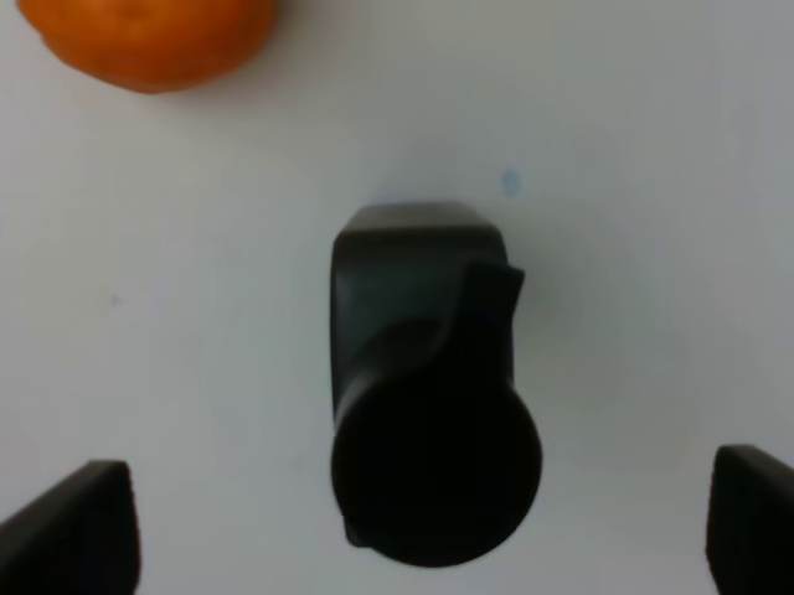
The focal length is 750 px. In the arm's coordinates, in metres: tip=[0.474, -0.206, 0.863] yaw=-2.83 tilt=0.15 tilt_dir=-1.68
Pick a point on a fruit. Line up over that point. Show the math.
Fruit: pixel (147, 46)
Spot straight below the gripper: (424, 495)
Offset right in the picture ~ -0.058 m
Offset up in the picture ~ 0.074 m
Picture right, in the arm's axes = (cos(yaw), sin(yaw)) = (cos(-2.83), sin(-2.83)) = (-0.952, -0.307)
Picture up, in the arm's axes = (-sin(yaw), cos(yaw)) = (0.307, -0.952)
Move = offset right * picture right + offset up * picture up = -0.058 * (-0.952, -0.307) + 0.074 * (0.307, -0.952) = (0.078, -0.053) m
New position = tip + move = (0.474, -0.206) + (0.078, -0.053) = (0.552, -0.259) m
Length of the move = sqrt(0.078**2 + (-0.053)**2) = 0.094 m
Already lined up (within 0.02 m)? 0.094 >= 0.02, so no
